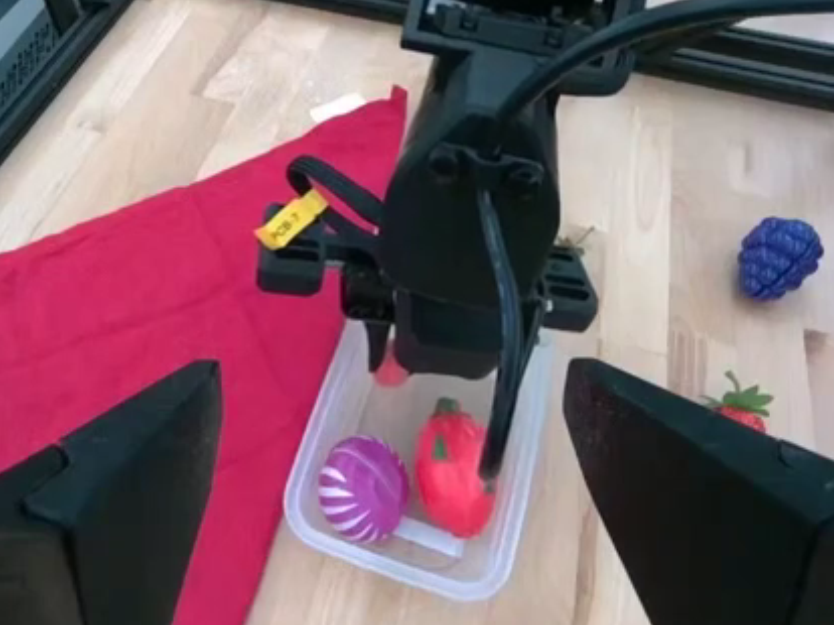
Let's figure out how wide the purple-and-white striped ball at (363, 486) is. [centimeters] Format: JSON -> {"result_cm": 5.0}
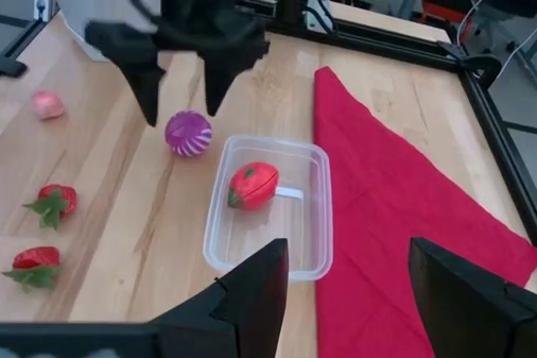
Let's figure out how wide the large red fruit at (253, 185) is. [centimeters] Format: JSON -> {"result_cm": 5.1}
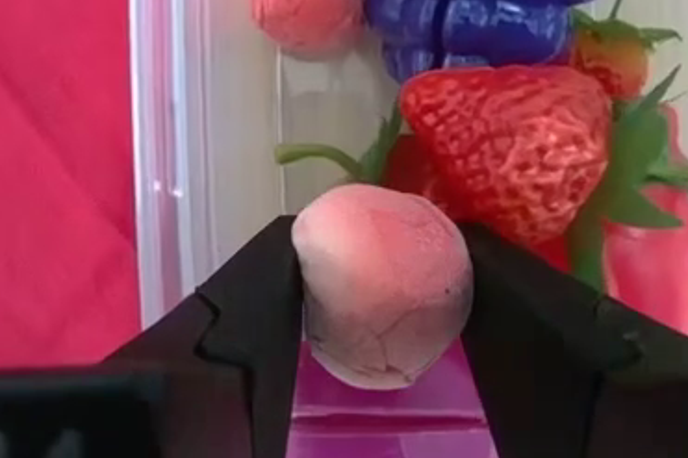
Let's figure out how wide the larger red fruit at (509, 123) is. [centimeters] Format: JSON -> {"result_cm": 2.7}
